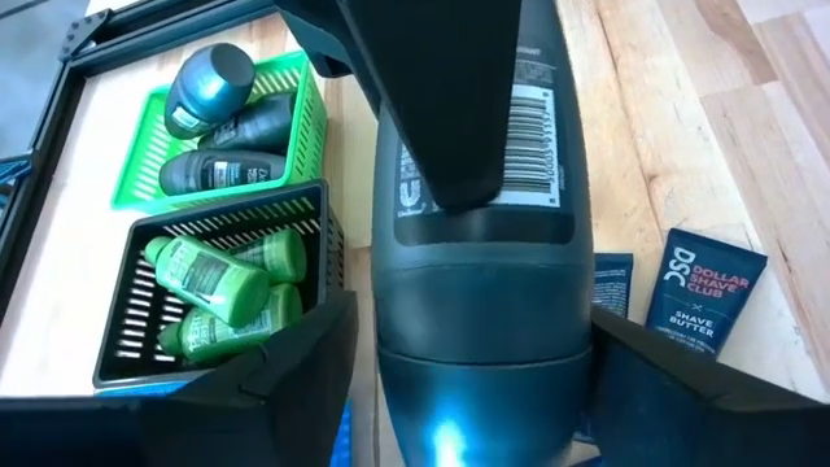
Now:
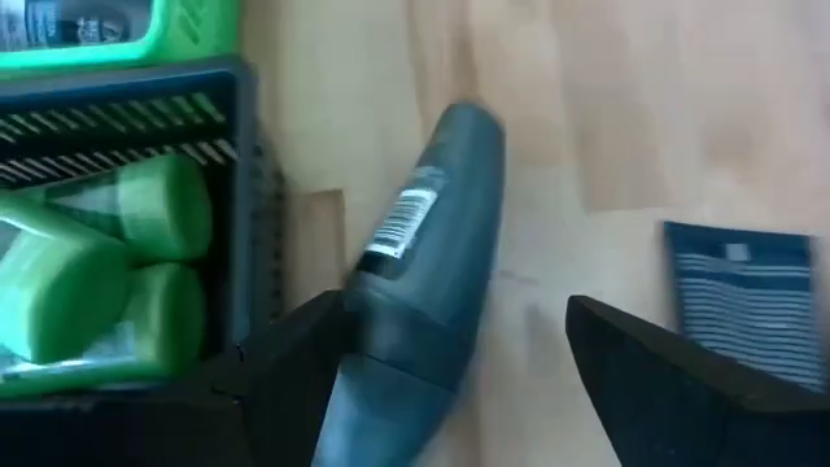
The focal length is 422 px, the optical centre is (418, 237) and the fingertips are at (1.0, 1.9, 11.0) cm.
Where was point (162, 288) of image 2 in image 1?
[283, 296]
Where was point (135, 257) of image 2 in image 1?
[272, 280]
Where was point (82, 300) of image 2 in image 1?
[250, 297]
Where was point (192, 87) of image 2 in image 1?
[300, 194]
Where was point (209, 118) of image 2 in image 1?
[307, 209]
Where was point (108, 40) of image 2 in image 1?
[260, 177]
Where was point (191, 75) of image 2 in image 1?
[300, 189]
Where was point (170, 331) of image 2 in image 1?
[286, 317]
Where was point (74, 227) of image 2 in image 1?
[248, 264]
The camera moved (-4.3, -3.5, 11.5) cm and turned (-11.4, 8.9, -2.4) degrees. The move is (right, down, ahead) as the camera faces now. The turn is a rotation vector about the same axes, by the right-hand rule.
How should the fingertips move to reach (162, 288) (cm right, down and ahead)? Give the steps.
Same point in image 1: (283, 296)
Lens distortion: small
Without the rotation = (283, 296) rotated by (11.4, -8.9, 2.4) degrees = (207, 205)
Parallax in y = 205 - 288 = -83 px
Pixels from centre = 205 - 237 = -32 px
Depth = (focal length * move down - pixels from centre * move ahead) / parallax = (422 * (-3.5) - (-32) * 11.5) / (-83) = (-1477 - (-368)) / (-83) = -1109 / (-83) = 13.4 cm
Right of the camera = (x - centre x) * depth / focal length = (162 - 418) * 13.4 / 422 = -8.1 cm
Down from the camera = (y - centre y) * depth / focal length = (288 - 237) * 13.4 / 422 = 1.6 cm
Offset = (right, down, depth) - fingertips = (-8.1, 1.6, 13.4) - (1.0, 1.9, 11.0) = (-9.1, -0.3, 2.4) cm
Between the fingers? no
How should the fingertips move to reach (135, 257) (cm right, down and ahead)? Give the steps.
Same point in image 1: (272, 280)
Lens distortion: small
Without the rotation = (272, 280) rotated by (11.4, -8.9, 2.4) degrees = (193, 188)
Parallax in y = 188 - 257 = -69 px
Pixels from centre = 188 - 237 = -49 px
Depth = (focal length * move down - pixels from centre * move ahead) / parallax = (422 * (-3.5) - (-49) * 11.5) / (-69) = (-1477 - (-563.5)) / (-69) = -913.5 / (-69) = 13.2 cm
Right of the camera = (x - centre x) * depth / focal length = (135 - 418) * 13.2 / 422 = -8.9 cm
Down from the camera = (y - centre y) * depth / focal length = (257 - 237) * 13.2 / 422 = 0.6 cm
Offset = (right, down, depth) - fingertips = (-8.9, 0.6, 13.2) - (1.0, 1.9, 11.0) = (-9.9, -1.3, 2.2) cm
Between the fingers? no
